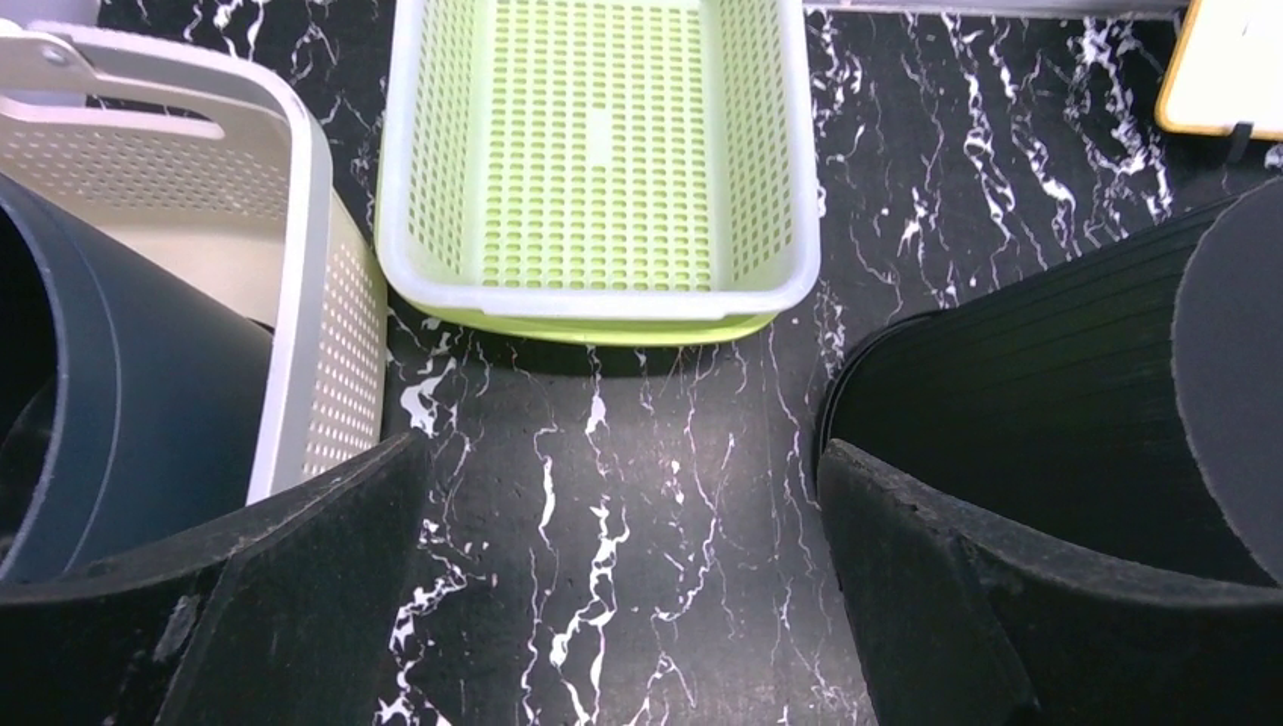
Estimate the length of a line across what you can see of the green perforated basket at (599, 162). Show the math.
Actual size ≈ 26.6 cm
Edges: (380, 172), (814, 172)
Apparent size = 814 - 380 = 434 px
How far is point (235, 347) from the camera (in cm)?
32.4
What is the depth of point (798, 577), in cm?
46.2
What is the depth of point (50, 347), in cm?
39.8
